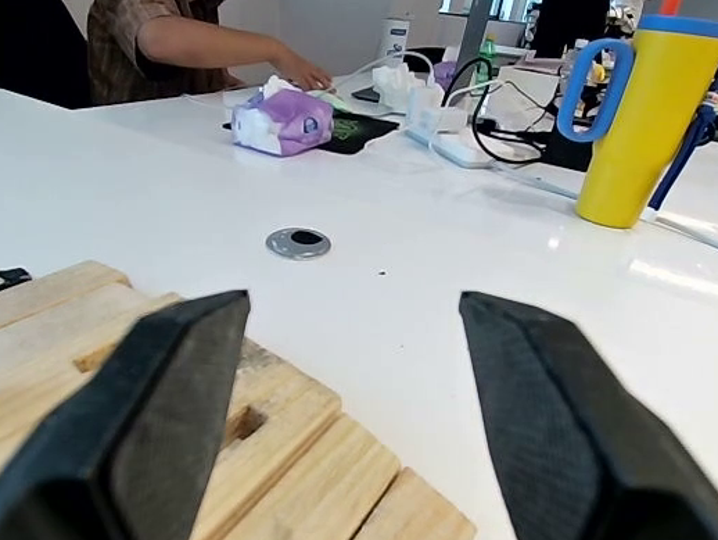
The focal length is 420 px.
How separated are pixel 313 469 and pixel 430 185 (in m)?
0.46

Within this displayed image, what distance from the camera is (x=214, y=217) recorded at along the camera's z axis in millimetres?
412

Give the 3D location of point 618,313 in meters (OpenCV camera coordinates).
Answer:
(0.204, 0.034, 0.341)

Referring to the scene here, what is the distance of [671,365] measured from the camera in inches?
11.34

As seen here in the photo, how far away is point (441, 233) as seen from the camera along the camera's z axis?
0.44 meters

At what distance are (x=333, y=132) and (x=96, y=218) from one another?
0.47m

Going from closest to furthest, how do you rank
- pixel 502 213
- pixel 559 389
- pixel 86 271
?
pixel 559 389 → pixel 86 271 → pixel 502 213

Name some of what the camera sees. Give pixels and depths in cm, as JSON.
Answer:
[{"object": "seat board", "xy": [61, 378], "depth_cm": 19.0}]

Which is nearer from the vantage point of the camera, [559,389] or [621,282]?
[559,389]

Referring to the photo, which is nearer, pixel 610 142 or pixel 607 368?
pixel 607 368

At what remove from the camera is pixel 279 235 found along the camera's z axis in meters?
0.39

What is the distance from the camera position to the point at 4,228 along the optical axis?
0.35m

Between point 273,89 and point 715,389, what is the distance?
0.59 metres

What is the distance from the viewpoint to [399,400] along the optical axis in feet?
0.76

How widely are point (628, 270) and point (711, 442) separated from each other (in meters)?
0.21

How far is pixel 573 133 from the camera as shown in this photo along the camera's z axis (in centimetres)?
47.7

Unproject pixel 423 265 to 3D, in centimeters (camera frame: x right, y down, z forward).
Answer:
(5.6, -0.3, 37.2)

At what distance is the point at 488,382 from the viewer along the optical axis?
0.287ft
